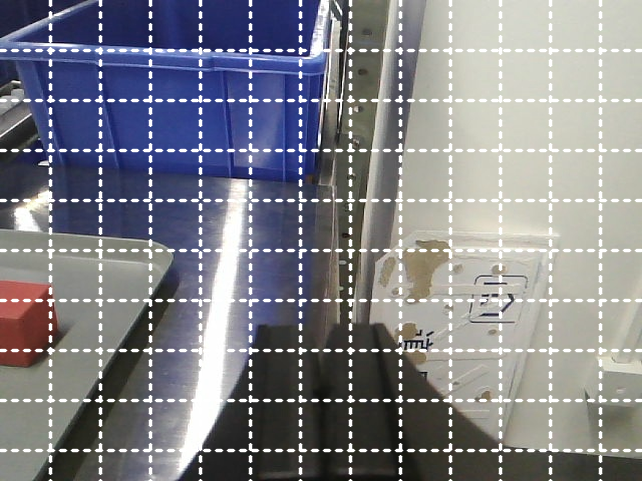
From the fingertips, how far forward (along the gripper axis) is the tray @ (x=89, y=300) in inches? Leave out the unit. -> 8
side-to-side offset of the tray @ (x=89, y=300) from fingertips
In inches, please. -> left: 6
